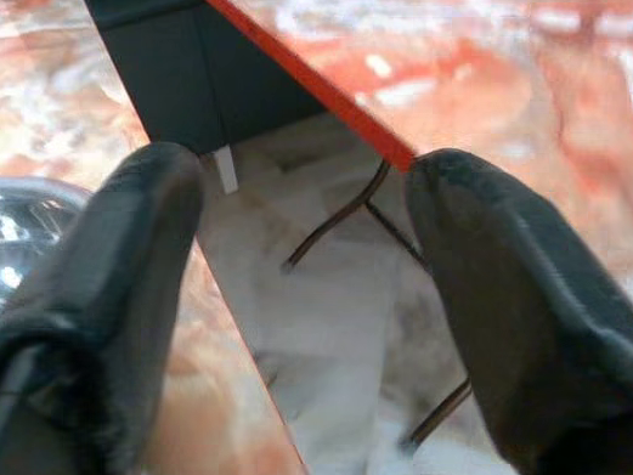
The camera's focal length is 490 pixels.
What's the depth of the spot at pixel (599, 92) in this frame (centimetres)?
21.0
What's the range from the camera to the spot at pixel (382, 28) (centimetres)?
28.4
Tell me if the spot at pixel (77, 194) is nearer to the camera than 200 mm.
Yes.
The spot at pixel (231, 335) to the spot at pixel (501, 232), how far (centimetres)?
12.1
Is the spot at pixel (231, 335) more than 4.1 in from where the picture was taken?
Yes.
